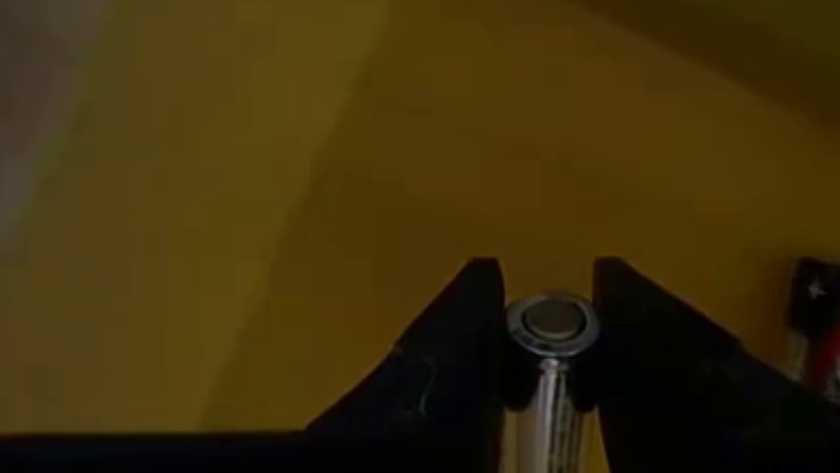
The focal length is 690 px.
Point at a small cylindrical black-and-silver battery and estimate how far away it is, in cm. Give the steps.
Pixel: (550, 319)
Edges: (507, 419), (590, 423)
Apparent span = √((590 − 507)² + (423 − 419)²) = 83 px
True span ≈ 1.0 cm
Distance = focal length × true span ÷ apparent span = 690 × 1.0 ÷ 83 = 8.3 cm
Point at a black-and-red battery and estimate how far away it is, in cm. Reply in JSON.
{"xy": [838, 295], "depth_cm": 11.3}
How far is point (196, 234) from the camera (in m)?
0.126
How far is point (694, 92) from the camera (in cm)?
12.1
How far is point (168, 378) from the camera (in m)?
0.126
